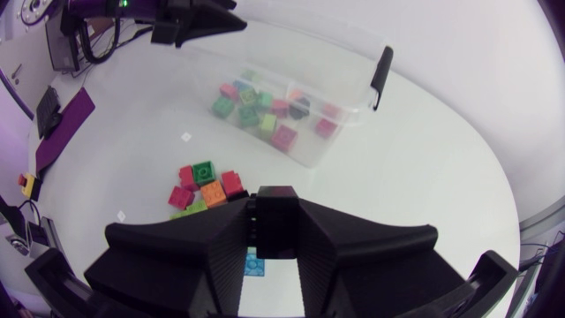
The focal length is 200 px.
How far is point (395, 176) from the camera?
30.8cm

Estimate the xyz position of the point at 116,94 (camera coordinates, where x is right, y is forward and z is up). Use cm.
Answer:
(-45.0, 42.9, 15.4)

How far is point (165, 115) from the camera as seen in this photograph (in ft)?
1.247

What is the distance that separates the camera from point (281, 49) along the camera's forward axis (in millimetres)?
339

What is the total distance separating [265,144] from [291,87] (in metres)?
0.185

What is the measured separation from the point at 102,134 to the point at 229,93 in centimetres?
37.7

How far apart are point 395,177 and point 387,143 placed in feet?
0.233

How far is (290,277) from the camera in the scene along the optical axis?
235mm

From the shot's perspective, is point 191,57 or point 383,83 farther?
point 191,57

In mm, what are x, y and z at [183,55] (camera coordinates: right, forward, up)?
(-114, 212, 117)

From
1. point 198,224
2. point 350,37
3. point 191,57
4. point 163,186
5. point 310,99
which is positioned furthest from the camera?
point 163,186

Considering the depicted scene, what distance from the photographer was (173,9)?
0.120 metres

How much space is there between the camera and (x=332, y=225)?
2.27 inches

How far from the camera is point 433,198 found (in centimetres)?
28.2

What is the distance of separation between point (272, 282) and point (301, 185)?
15.1 centimetres

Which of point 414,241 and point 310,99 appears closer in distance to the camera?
point 414,241

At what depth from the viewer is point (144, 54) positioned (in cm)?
52.6

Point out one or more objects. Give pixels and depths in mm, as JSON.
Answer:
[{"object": "dark brick", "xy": [278, 208], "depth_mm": 89}]
